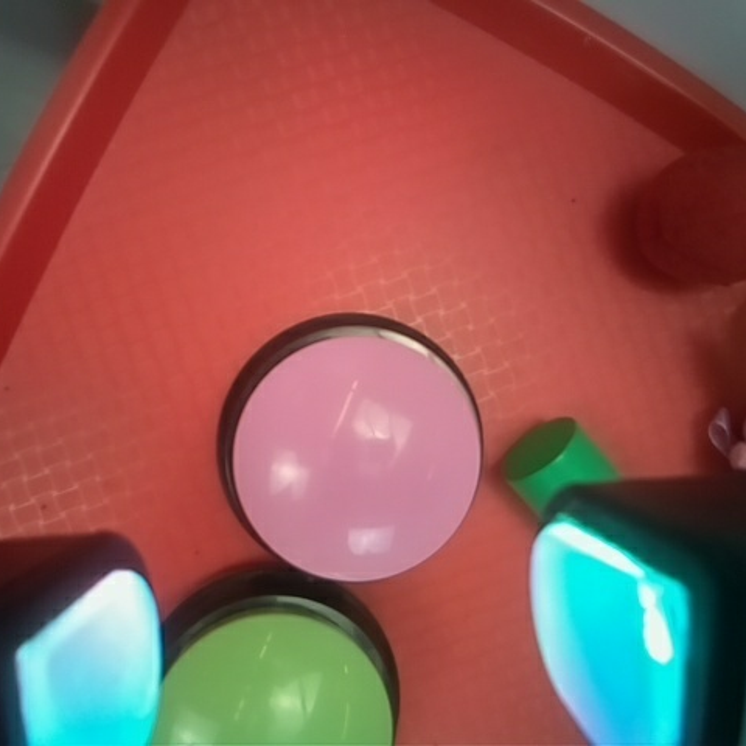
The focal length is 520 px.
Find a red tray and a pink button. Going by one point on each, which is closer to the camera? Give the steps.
Red tray: pixel (243, 170), depth ≈ 17.0 cm
Pink button: pixel (353, 474), depth ≈ 14.3 cm
Depths: 14.3 < 17.0
Closer: pink button
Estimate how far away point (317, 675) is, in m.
0.143
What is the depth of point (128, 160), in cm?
16.7
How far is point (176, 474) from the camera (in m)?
0.170
